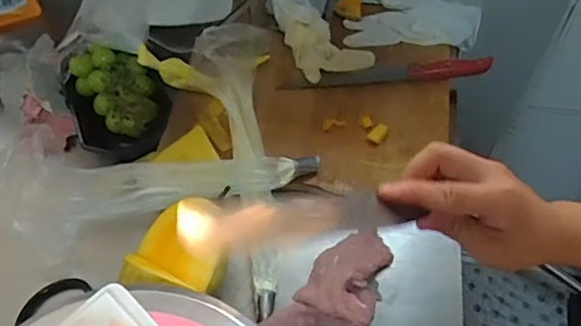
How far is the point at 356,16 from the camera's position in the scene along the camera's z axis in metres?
0.79

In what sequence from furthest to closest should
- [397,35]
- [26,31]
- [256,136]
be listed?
[26,31], [397,35], [256,136]

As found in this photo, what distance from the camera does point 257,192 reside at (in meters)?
0.63

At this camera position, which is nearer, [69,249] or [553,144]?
[69,249]

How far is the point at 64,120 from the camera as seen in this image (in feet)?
2.34

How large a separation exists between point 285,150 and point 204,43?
0.518 feet

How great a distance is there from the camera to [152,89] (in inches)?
27.61

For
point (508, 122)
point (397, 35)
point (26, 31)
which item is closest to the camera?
point (397, 35)

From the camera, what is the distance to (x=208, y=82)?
68.2cm

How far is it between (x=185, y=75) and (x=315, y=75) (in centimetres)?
17.1

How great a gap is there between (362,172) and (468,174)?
0.28 metres

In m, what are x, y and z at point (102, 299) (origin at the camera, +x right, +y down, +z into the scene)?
(-0.152, 0.110, 0.444)

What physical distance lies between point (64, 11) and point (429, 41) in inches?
22.05

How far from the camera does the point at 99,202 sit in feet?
1.97

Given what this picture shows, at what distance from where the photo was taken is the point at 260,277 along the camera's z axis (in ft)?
1.88

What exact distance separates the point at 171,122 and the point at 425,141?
1.070 feet

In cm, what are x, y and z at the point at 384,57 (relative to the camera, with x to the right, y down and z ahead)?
(12.9, -14.5, 75.8)

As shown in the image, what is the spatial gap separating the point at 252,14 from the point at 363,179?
285mm

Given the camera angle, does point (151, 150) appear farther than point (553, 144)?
No

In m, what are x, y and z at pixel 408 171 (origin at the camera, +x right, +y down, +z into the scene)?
(0.082, 0.006, 0.385)

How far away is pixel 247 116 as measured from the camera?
66.9 centimetres

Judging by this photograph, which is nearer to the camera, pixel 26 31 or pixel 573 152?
pixel 26 31

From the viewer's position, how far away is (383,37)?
78.1 centimetres
